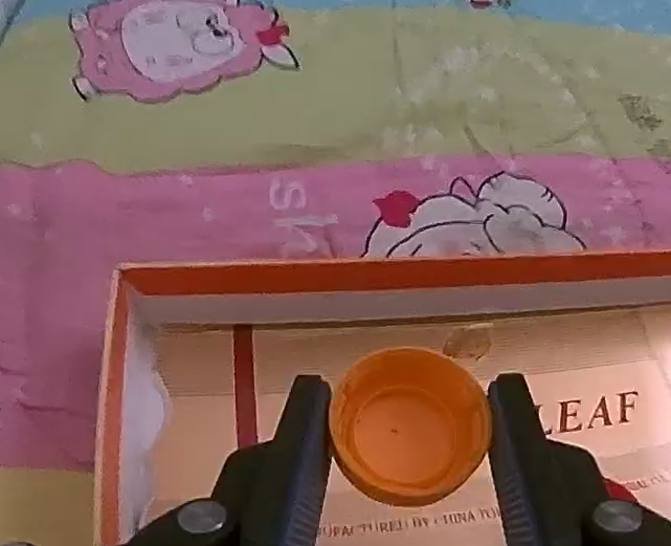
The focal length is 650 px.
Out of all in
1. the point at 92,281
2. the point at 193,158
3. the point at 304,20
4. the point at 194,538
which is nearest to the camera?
the point at 194,538

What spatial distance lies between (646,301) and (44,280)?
22.4 cm

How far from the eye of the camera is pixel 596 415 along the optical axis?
0.654ft

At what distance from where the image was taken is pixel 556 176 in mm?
270

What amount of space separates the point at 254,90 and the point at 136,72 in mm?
61

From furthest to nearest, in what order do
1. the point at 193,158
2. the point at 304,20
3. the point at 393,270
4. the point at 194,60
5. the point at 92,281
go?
the point at 304,20 → the point at 194,60 → the point at 193,158 → the point at 92,281 → the point at 393,270

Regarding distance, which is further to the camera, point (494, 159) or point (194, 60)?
point (194, 60)

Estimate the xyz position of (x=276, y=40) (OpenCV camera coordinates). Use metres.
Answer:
(-0.032, -0.118, 0.315)

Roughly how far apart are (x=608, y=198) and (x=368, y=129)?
0.111 meters

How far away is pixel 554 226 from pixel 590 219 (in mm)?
19

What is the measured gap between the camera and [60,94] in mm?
278

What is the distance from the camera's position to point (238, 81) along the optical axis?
0.958ft

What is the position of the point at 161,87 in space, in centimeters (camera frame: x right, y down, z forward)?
(-8.3, -8.5, 28.6)

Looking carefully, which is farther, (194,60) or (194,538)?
(194,60)

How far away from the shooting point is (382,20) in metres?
0.335

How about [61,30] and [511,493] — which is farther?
[61,30]

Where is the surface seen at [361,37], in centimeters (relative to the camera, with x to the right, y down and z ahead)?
(1.2, -12.3, 32.3)

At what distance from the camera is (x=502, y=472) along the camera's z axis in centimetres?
10.0

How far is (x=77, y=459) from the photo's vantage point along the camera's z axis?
18.0 centimetres

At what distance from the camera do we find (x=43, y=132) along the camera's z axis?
263mm

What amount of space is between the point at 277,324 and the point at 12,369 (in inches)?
3.65

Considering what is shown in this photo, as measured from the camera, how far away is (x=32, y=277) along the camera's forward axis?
217 millimetres

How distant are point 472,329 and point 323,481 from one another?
121mm
